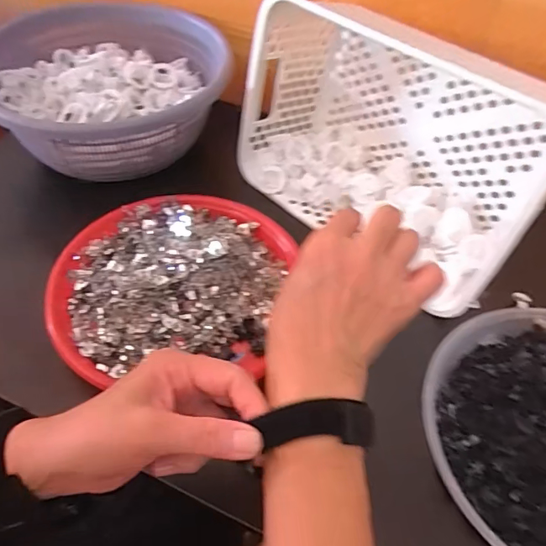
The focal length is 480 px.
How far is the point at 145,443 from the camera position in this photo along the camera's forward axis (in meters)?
0.24

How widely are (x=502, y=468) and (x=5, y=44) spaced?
2.112 feet

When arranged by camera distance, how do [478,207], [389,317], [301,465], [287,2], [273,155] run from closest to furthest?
1. [301,465]
2. [389,317]
3. [287,2]
4. [478,207]
5. [273,155]

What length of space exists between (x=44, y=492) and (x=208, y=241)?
262 mm

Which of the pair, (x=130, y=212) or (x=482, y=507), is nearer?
(x=482, y=507)

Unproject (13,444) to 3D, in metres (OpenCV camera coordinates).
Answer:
(-0.146, 0.096, 0.258)

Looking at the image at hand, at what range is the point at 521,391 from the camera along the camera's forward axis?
0.40 metres

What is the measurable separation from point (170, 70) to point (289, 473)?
0.48 metres

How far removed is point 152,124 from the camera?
1.536ft

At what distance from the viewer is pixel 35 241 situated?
524mm

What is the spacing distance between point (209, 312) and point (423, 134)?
0.30 metres

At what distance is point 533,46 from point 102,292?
1.696ft

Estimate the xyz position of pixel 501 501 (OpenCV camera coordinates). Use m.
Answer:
(0.164, 0.164, 0.351)

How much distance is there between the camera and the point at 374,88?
1.805 ft

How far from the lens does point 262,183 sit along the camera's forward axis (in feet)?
1.89

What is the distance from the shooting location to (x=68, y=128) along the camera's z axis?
45.0 cm

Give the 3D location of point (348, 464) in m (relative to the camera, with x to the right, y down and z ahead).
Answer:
(0.038, 0.099, 0.248)

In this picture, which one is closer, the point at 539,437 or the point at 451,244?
the point at 539,437

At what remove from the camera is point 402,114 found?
542mm

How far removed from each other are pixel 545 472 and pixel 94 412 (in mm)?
316

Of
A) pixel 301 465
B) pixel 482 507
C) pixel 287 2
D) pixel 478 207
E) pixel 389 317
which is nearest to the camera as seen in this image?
pixel 301 465

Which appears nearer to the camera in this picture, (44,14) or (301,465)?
(301,465)

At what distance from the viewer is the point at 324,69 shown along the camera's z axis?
0.57 meters
